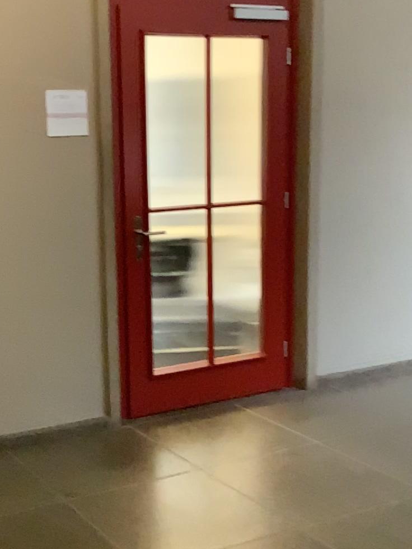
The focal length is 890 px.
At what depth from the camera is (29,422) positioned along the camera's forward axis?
170 inches

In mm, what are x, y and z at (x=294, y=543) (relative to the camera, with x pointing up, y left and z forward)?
(-988, -322, 3285)

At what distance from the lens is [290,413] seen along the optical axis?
15.7ft

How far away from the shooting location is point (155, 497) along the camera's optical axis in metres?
3.69

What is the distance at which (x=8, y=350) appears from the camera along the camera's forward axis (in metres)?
4.21

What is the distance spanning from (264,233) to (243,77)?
2.80 feet

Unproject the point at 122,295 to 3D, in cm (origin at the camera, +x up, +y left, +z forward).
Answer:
(-11, 43, 451)

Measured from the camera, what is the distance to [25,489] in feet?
12.3

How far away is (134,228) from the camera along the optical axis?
14.8 feet

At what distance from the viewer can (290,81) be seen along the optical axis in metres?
4.97

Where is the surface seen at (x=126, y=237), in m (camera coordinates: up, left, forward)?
(0.19, 0.40, 4.47)

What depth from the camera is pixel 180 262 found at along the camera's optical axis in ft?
15.7

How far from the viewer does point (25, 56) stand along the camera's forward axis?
407 cm
